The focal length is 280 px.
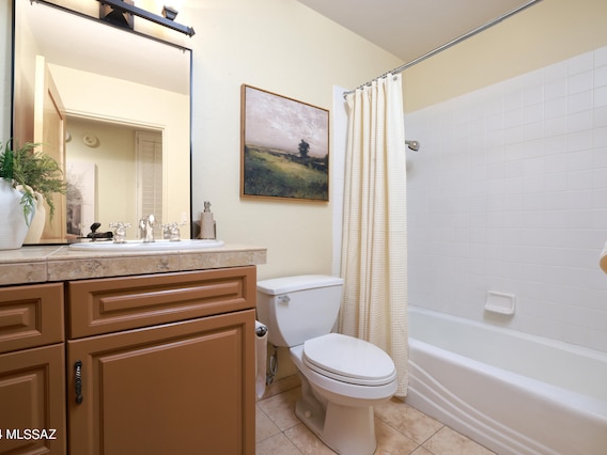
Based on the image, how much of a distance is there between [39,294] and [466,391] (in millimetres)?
1702

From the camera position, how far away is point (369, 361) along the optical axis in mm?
1266

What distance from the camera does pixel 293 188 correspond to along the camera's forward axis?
1787 mm

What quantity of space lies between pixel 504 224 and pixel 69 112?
2386 millimetres

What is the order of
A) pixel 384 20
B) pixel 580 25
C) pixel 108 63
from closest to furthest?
1. pixel 108 63
2. pixel 580 25
3. pixel 384 20

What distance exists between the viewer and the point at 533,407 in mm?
1153

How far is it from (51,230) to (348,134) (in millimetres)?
1725

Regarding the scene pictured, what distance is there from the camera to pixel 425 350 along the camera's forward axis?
1.55 metres

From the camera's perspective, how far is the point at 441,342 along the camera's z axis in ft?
6.68

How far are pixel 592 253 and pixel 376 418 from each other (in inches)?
57.0

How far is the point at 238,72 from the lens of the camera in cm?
160

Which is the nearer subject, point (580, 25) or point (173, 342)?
point (173, 342)

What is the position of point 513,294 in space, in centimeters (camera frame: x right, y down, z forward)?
(132, 42, 177)

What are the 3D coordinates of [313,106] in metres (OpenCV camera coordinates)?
(0.07, -0.81, 1.89)

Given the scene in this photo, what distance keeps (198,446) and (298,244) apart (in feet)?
3.81

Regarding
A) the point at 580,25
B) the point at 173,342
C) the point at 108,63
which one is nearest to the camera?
the point at 173,342

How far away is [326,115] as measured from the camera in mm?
1948

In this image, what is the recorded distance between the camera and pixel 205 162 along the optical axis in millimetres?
1494

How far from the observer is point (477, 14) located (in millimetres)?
1829

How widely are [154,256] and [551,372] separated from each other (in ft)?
6.77

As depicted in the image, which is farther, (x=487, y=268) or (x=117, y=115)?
(x=487, y=268)

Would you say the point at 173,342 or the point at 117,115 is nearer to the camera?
the point at 173,342

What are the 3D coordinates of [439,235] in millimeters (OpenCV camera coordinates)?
(1047, 60, 2163)
